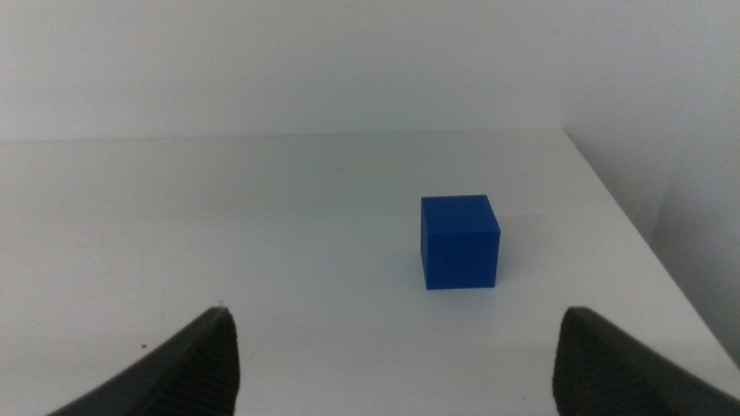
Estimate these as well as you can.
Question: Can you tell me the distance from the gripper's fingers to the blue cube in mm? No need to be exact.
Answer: 247 mm.

